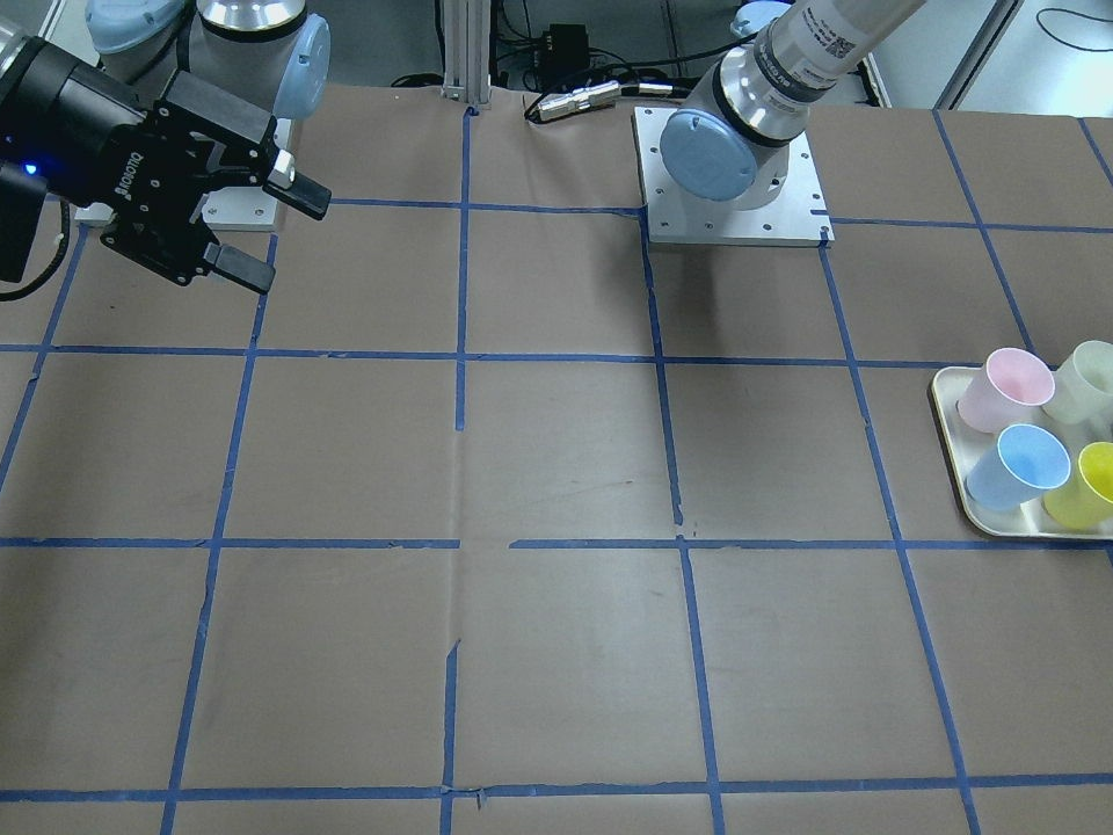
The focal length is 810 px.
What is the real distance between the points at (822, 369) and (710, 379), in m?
0.142
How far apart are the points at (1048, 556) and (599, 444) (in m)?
0.499
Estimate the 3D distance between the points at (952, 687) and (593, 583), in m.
0.367
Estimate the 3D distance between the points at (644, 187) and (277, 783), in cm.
84.5
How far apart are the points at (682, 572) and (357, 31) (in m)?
2.044
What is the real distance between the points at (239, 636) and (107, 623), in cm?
13.2
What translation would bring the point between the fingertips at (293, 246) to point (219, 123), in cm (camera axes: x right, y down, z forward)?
-1.5, -4.7, -8.7
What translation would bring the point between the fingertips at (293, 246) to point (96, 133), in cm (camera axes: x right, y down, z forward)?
-8.1, -4.1, -8.7
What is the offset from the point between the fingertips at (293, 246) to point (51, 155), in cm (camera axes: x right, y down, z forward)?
-10.5, -2.9, -8.8
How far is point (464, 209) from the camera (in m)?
1.087
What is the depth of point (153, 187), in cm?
46.1
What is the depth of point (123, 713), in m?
0.751
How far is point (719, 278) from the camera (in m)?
1.049
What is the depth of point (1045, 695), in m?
0.803
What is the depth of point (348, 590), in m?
0.825
